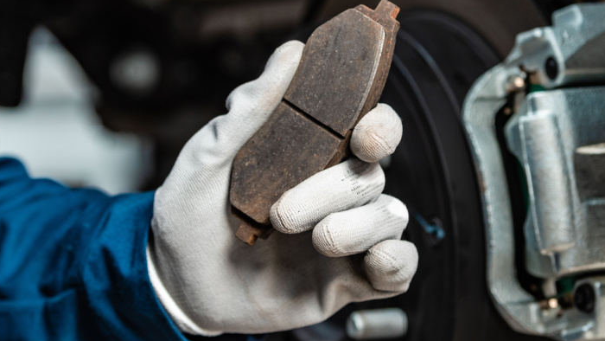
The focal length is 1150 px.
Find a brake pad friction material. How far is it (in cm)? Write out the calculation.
Location: (314, 112)
Edge pixels: (237, 234), (389, 3)
Size in pixels = √((389 − 237)² + (234 − 3)²) = 277 px
Actual size ≈ 14.0 cm
Distance = focal length × actual size / size in pixels = 1150 × 14.0 / 277 = 58.1 cm
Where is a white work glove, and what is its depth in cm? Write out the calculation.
Location: (289, 253)
Edge pixels: (151, 273), (384, 186)
Size in pixels = √((384 − 151)² + (273 − 186)²) = 249 px
Actual size ≈ 13.6 cm
Distance = focal length × actual size / size in pixels = 1150 × 13.6 / 249 = 62.8 cm
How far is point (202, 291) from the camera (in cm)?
64.6
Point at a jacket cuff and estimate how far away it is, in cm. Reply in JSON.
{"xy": [143, 307], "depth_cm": 66.7}
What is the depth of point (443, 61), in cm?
72.8
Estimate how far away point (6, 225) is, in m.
0.77
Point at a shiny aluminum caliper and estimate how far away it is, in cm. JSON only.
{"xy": [602, 186], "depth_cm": 62.4}
